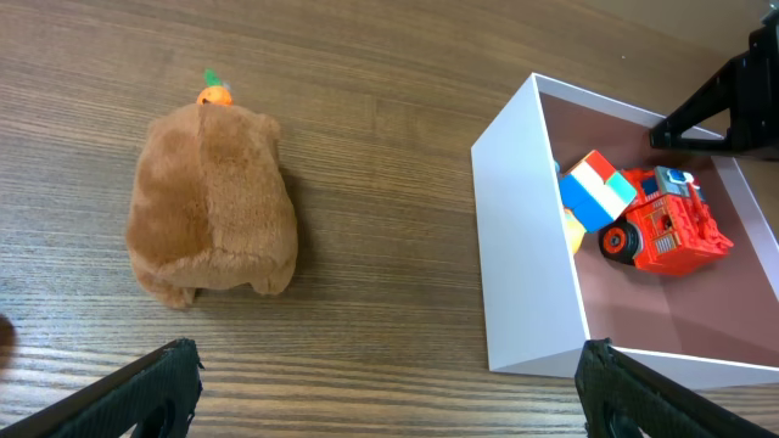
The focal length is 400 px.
1. For someone standing across from the camera and looking straight back at it, is the red toy at (663, 237) to the right or left of the brown plush toy at (212, 225)?
left
2. Which of the red toy at (663, 237) or the brown plush toy at (212, 225) would a right-to-left scan of the image pass over second?
the brown plush toy
3. If the brown plush toy at (212, 225) were moved to exactly where the red toy at (663, 237) is, would it look smaller in the photo?
yes
